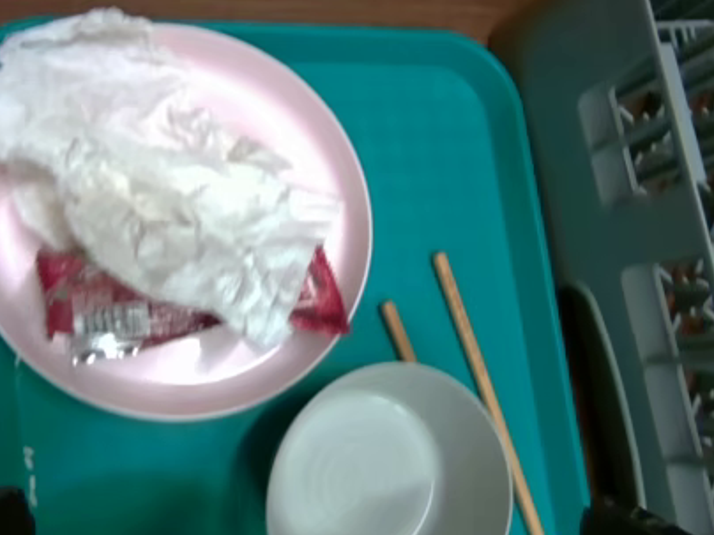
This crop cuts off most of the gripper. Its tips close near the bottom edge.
Operator: What's the distance between the gripper's fingertips and the round pale plate at <198, 376>, in centimetres?
Robot: 18.9 centimetres.
Operator: What's the distance between the gripper's fingertips and the teal tray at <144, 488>, in centimetres?
Robot: 19.5 centimetres.
